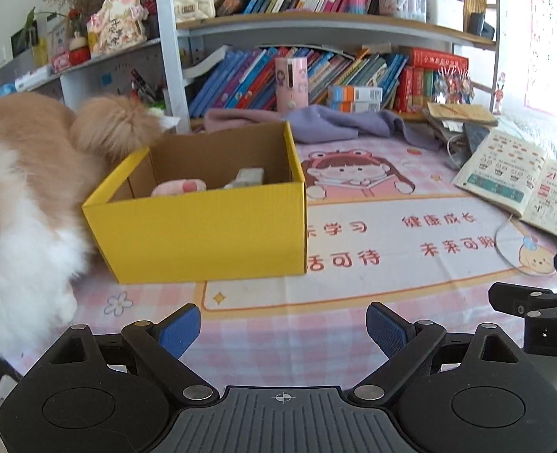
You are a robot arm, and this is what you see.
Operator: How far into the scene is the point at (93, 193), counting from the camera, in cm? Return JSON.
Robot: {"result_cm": 28}
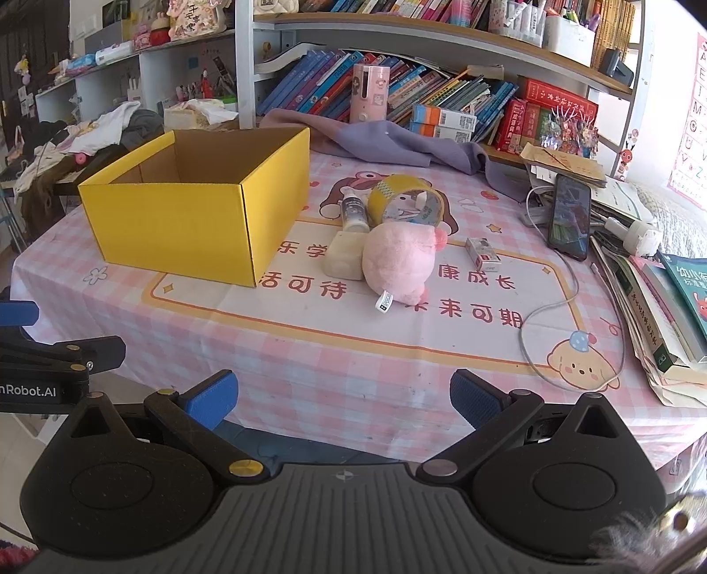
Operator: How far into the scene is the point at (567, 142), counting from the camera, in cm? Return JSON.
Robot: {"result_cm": 58}
